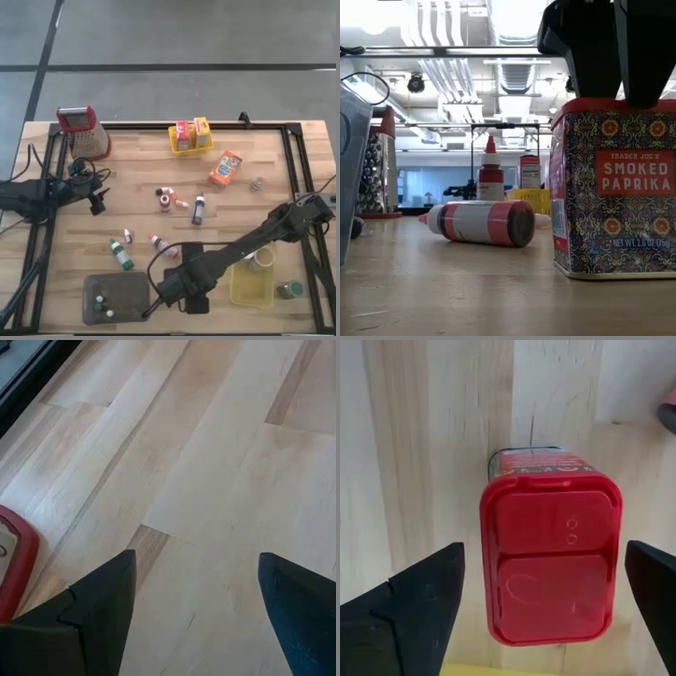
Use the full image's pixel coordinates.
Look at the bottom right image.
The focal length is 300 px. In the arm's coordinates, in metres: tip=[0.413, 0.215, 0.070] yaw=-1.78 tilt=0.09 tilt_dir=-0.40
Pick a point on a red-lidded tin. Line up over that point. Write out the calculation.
Red-lidded tin: pixel (548, 564)
Where the gripper would land: (553, 556)
Offset right in the image ≈ -0.002 m
Offset up in the image ≈ 0.001 m
Image right, in the arm's axes = (cos(yaw), sin(yaw)) = (cos(-1.78), sin(-1.78)) = (-0.208, -0.978)
Image up, in the arm's axes = (-sin(yaw), cos(yaw)) = (0.978, -0.208)
Move = offset right * image right + offset up * image up = -0.002 * (-0.208, -0.978) + 0.001 * (0.978, -0.208) = (0.001, 0.002) m
New position = tip + move = (0.413, 0.215) + (0.001, 0.002) = (0.414, 0.217) m
Length of the move = sqrt(0.001^2 + 0.002^2) = 0.002 m
Lined up to begin with (within 0.02 m)? 0.002 < 0.02, so yes
